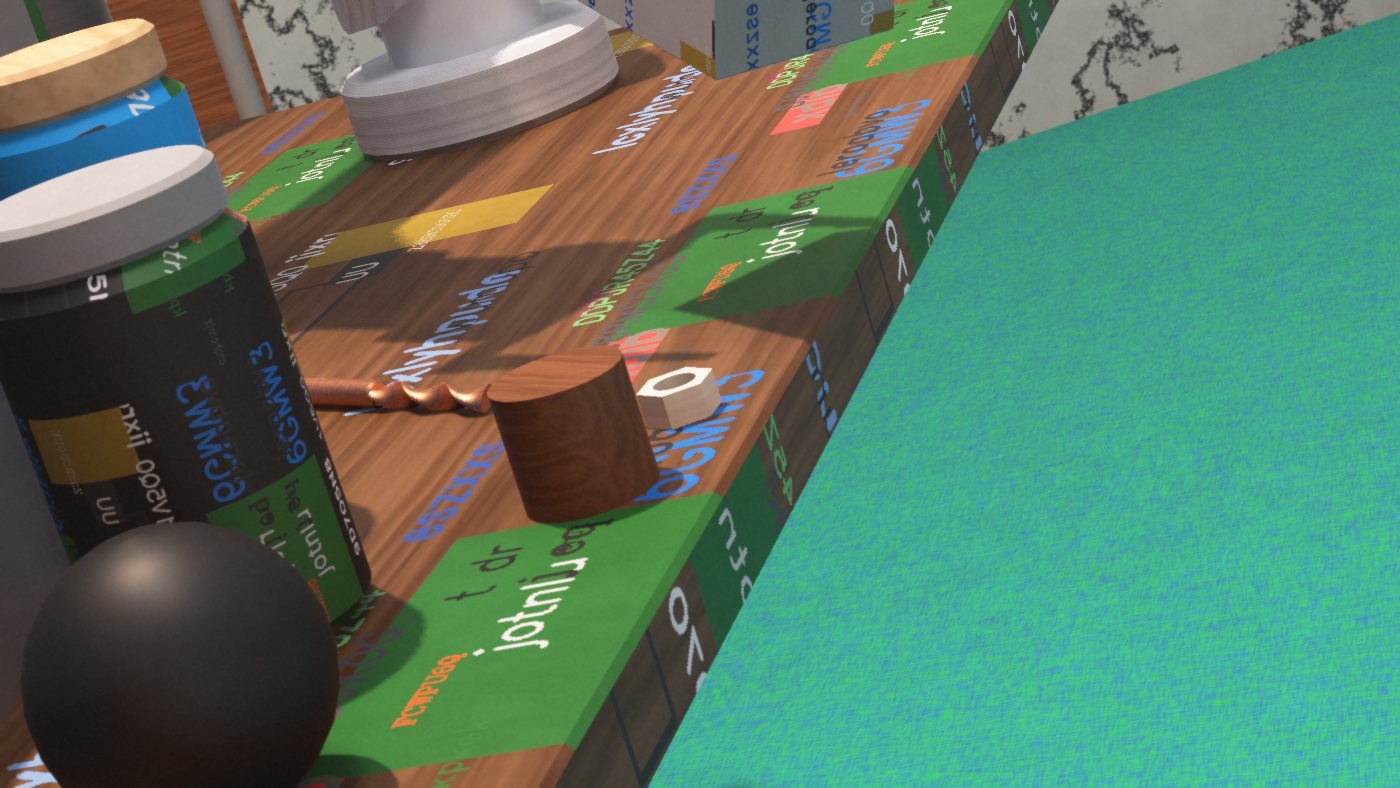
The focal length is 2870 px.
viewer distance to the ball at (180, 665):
58 centimeters
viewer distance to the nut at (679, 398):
78 centimeters
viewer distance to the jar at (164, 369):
67 centimeters
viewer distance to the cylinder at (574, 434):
73 centimeters
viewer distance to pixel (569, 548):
72 centimeters
